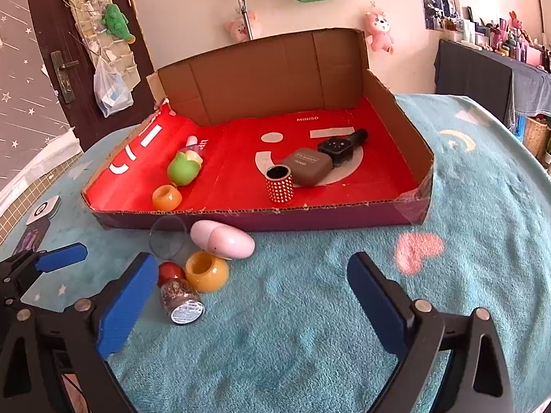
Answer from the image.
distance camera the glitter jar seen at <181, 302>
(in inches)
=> Estimated at 5.9 inches.
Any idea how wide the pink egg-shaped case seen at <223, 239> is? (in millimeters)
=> I'd estimate 24 millimeters.
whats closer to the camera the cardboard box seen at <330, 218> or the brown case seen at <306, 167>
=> Going with the cardboard box.
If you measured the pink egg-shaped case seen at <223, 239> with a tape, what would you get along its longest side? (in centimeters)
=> 5.2 centimeters, roughly.
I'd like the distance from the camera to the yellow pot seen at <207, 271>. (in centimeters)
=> The camera is 17.6 centimeters from the yellow pot seen at <207, 271>.
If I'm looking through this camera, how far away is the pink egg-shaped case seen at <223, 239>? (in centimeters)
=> 17.1 centimeters from the camera.
